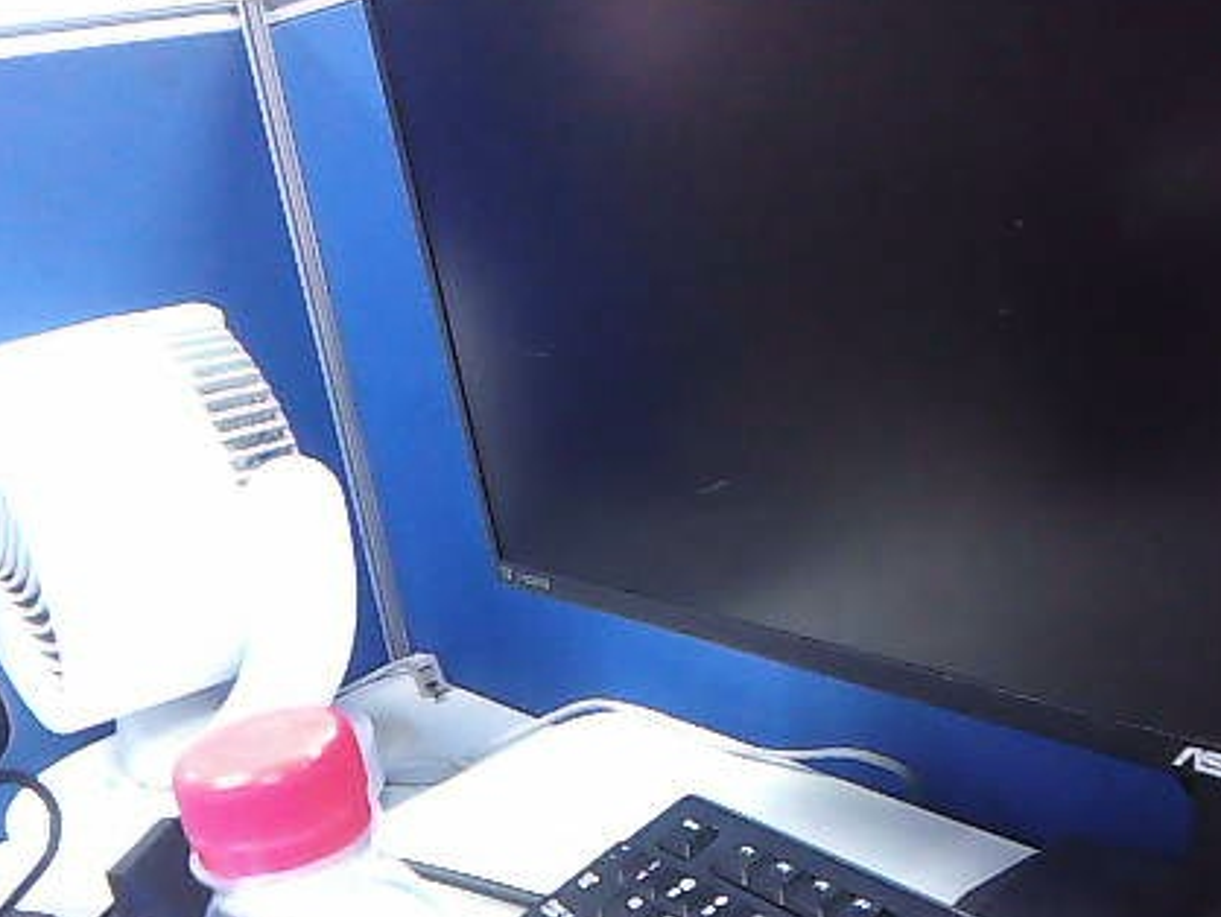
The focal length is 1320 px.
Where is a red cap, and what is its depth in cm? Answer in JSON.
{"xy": [273, 784], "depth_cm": 23.0}
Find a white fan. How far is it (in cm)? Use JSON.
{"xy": [150, 544], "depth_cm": 63.0}
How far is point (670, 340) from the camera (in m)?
0.42
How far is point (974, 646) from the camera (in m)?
0.38
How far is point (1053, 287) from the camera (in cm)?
31.1
